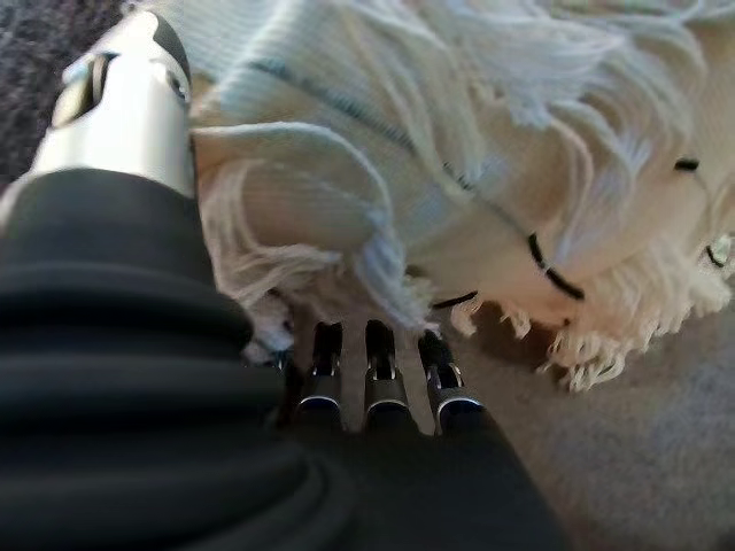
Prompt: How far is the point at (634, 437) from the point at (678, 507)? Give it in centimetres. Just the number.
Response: 4.1

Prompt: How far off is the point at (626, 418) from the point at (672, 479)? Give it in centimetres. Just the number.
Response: 3.8

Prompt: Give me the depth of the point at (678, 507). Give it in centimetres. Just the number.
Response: 21.4

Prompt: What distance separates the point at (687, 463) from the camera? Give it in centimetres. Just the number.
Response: 22.0

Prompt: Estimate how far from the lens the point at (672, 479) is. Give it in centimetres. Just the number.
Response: 21.9

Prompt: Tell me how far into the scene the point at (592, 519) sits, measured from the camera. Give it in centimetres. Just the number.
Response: 22.5

